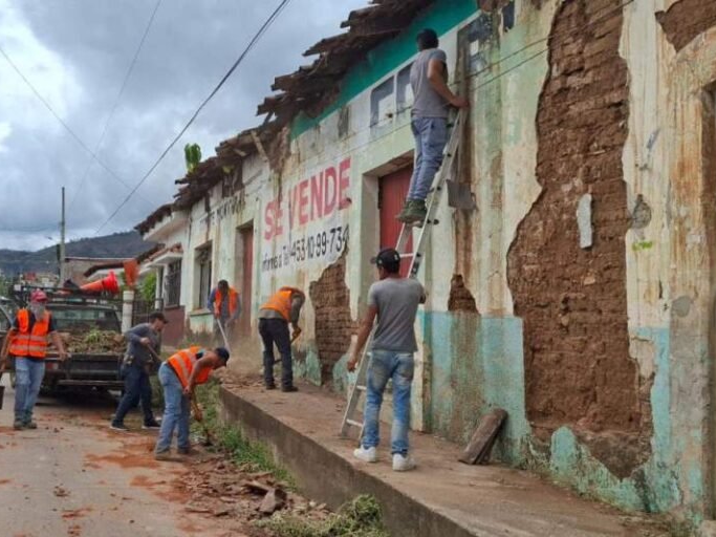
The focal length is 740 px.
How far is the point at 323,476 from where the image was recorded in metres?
5.97

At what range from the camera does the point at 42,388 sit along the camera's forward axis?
1175 centimetres

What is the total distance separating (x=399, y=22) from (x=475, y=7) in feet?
4.80

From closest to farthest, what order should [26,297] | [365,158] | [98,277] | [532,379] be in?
1. [532,379]
2. [365,158]
3. [26,297]
4. [98,277]

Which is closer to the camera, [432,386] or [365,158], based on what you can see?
[432,386]

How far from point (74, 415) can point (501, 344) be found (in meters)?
7.44

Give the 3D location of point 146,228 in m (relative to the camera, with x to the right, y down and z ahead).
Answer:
(-6.74, -1.28, 23.87)

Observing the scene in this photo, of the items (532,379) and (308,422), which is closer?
(532,379)

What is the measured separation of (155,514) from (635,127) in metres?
4.54

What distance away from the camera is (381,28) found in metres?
8.00

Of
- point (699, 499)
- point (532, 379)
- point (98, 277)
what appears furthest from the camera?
point (98, 277)

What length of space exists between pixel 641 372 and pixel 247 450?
500 centimetres

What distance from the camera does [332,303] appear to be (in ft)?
31.5

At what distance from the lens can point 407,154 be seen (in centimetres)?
784

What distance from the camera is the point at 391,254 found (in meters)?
5.57

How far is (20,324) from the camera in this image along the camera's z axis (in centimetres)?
921

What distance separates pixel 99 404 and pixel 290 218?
4.41 meters

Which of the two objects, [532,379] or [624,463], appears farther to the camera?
[532,379]

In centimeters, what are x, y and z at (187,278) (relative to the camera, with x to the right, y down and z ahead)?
(-432, 25, 1895)

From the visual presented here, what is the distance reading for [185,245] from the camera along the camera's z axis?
19312 millimetres

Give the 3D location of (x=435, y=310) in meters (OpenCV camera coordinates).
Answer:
(0.71, 0.39, 6.78)

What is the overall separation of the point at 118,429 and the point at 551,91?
23.4 feet

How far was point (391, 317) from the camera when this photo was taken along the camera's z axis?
18.0 feet
